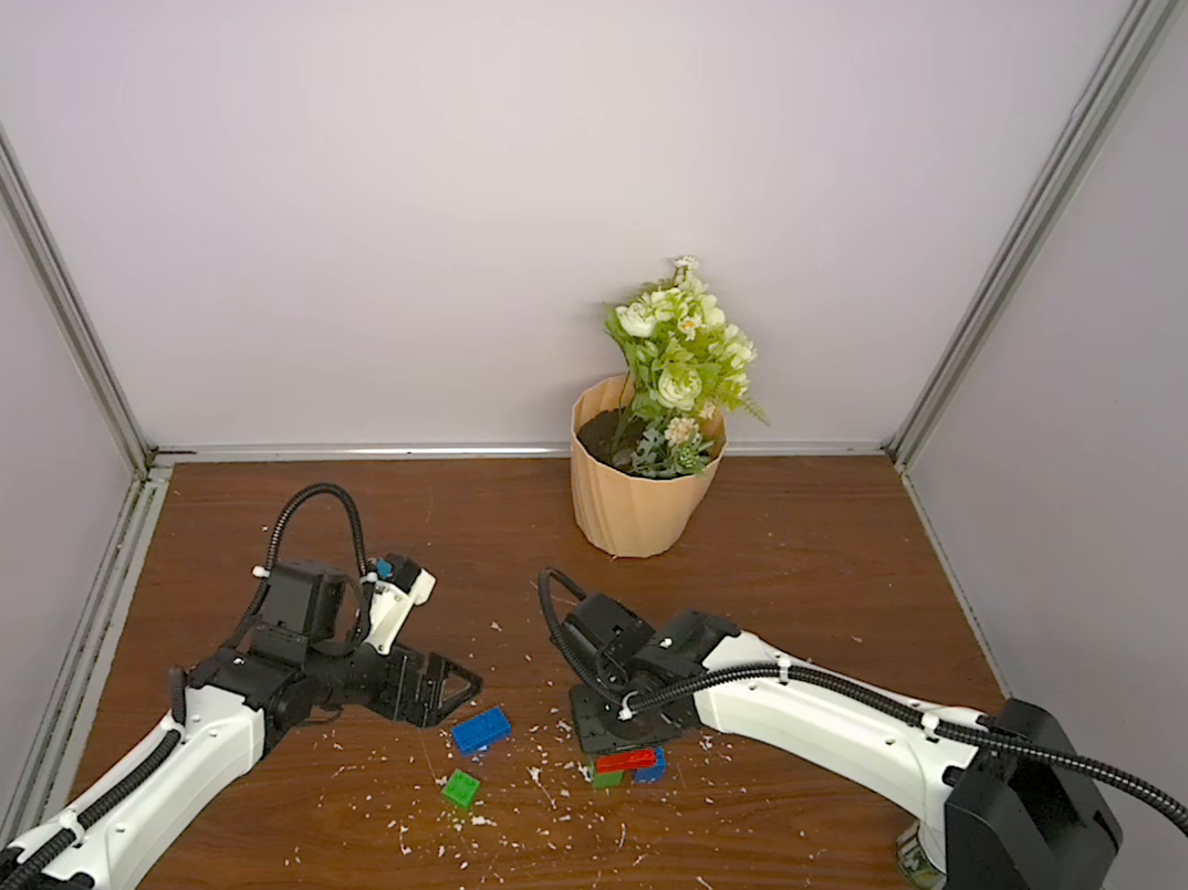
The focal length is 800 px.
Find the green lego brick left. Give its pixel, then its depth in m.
(461, 788), 0.884 m
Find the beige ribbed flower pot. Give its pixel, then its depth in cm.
(624, 514), 100.3 cm
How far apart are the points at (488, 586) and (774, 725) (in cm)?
56.4
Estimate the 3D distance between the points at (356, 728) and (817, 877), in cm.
52.7
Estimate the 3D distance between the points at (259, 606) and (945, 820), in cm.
51.1
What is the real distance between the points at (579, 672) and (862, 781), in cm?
22.0
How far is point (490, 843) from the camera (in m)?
0.862
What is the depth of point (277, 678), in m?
0.614
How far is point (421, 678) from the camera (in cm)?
72.8
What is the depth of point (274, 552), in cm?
67.0
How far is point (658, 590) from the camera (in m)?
1.082
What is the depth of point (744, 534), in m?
1.126
